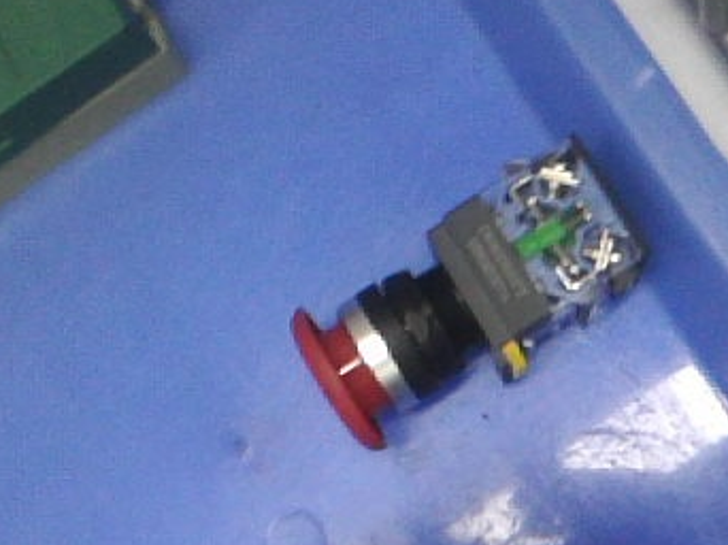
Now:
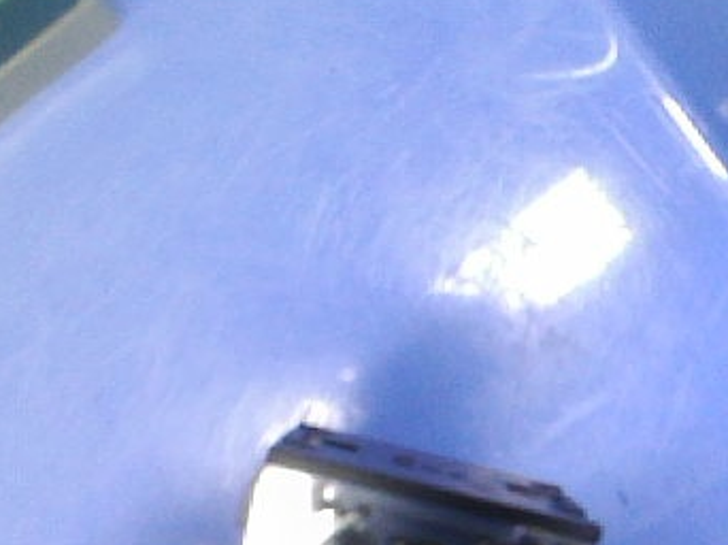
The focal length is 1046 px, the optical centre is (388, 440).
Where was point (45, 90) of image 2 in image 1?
[135, 112]
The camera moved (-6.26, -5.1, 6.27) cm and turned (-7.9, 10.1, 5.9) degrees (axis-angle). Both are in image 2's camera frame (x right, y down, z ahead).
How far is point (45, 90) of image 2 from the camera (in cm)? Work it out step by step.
Match in image 1: (135, 112)
Lens distortion: small
With the camera's turn undone = (135, 112) rotated by (7.9, -10.1, -5.9) degrees = (-137, -41)
Shift in x = -137 − 45 = -182 px
Pixels from centre = -137 − 388 = -525 px
Depth = (focal length × move right − pixels from centre × move ahead) / shift = (1046 × (-6.26) − (-525) × 6.27) / (-182) = (-6547.96 − (-3291.75)) / (-182) = -3256.21 / (-182) = 17.9 cm
